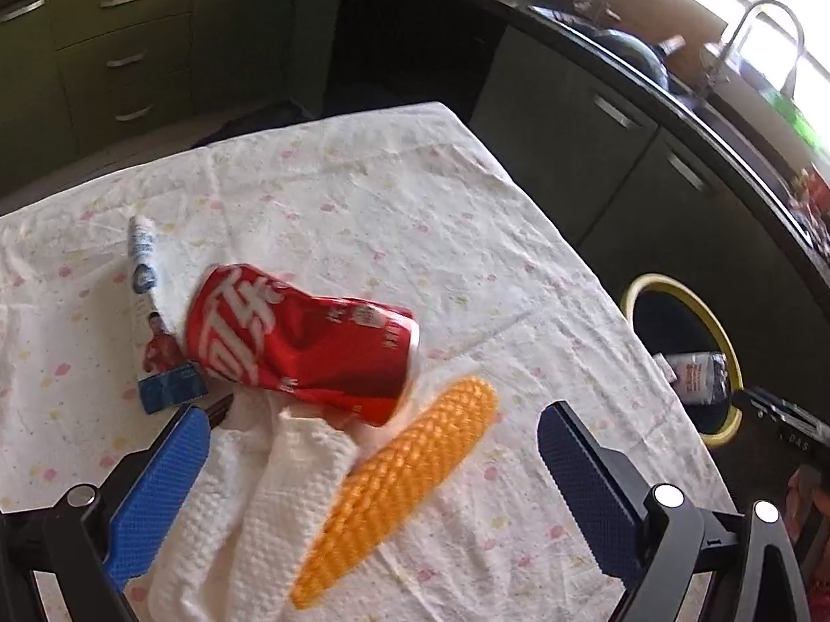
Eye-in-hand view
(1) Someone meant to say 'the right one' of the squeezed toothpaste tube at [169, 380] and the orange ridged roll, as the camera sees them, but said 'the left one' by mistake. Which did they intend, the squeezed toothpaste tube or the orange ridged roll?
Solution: the orange ridged roll
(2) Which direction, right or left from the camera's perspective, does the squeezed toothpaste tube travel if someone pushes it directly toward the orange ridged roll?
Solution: right
